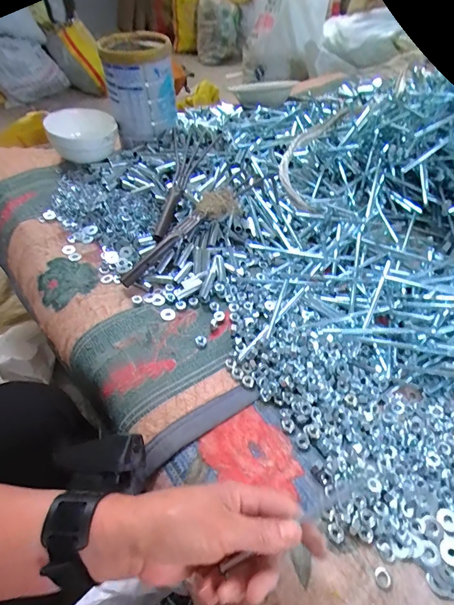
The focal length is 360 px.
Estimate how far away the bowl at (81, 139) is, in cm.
69.6
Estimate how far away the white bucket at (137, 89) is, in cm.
70.5
